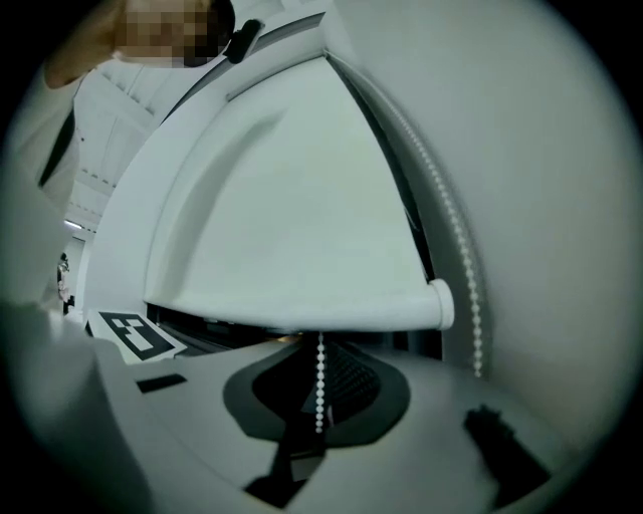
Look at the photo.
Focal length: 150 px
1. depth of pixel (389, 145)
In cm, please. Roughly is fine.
19
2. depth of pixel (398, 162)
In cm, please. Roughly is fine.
18
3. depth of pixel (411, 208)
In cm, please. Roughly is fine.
15
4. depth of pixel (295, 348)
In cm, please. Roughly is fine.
8
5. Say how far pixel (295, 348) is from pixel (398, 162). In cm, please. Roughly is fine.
24
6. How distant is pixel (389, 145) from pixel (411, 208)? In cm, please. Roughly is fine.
12
